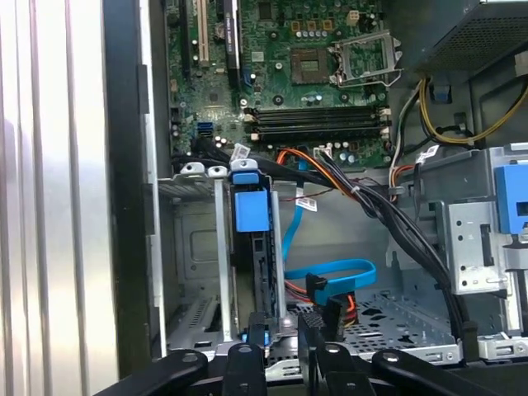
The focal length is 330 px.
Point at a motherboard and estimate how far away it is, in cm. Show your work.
Pixel: (270, 74)
Endpoints: (169, 84), (390, 84)
Size in pixels = 390 − 169 = 221 px
True size ≈ 24.3 cm
Depth = focal length × true size / size in pixels = 330 × 24.3 / 221 = 36.3 cm
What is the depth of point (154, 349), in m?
0.197
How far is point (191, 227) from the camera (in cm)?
36.7
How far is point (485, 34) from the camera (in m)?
0.275
